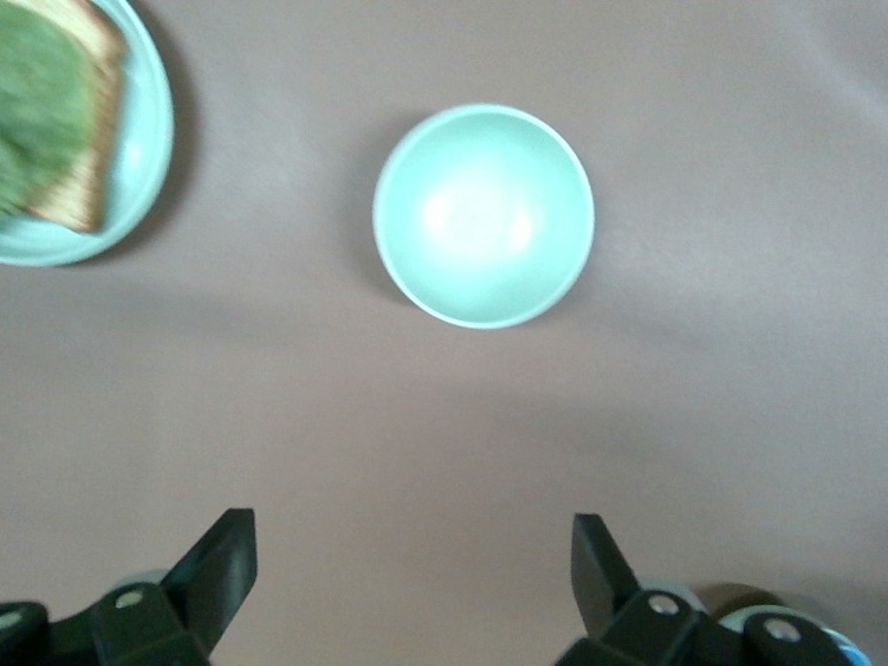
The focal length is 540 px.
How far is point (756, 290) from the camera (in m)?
0.411
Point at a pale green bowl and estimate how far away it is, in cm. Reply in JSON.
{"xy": [484, 215], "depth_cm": 37.6}
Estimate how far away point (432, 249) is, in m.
0.374
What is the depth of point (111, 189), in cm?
36.0
